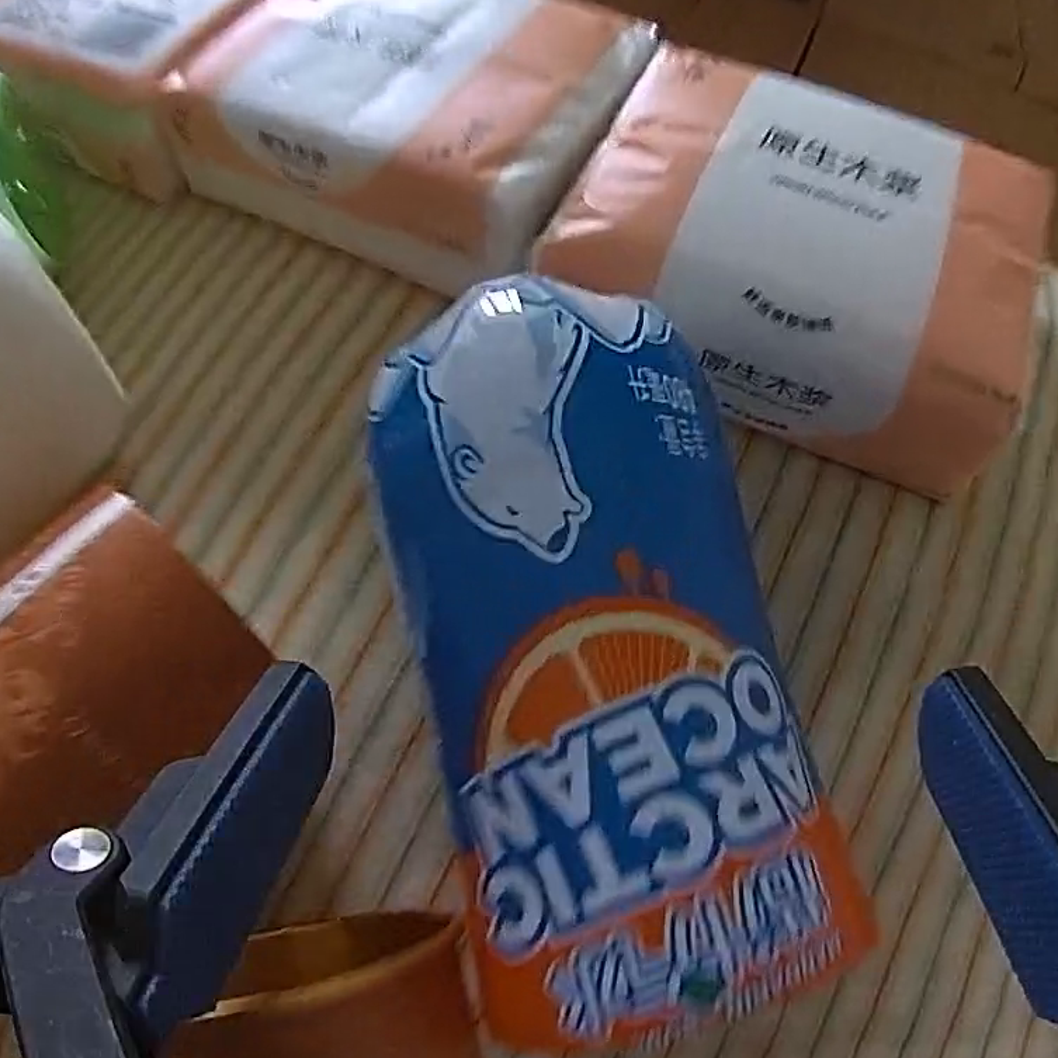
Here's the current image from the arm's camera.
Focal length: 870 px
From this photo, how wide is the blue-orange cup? 5.7 centimeters
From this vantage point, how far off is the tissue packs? 18.0 centimeters
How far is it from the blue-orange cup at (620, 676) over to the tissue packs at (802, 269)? 9.9 centimeters
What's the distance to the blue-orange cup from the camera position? 12.2 centimeters
